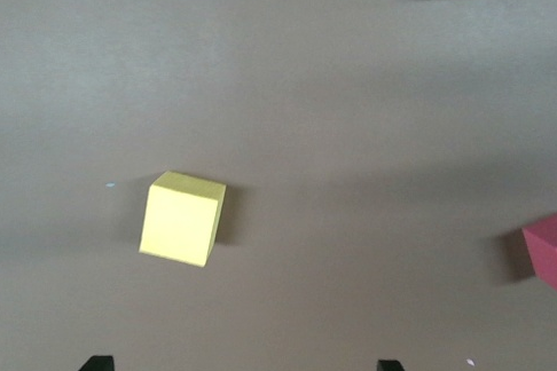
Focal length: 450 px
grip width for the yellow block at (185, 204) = 2.5 inches
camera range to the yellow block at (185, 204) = 15.1 inches
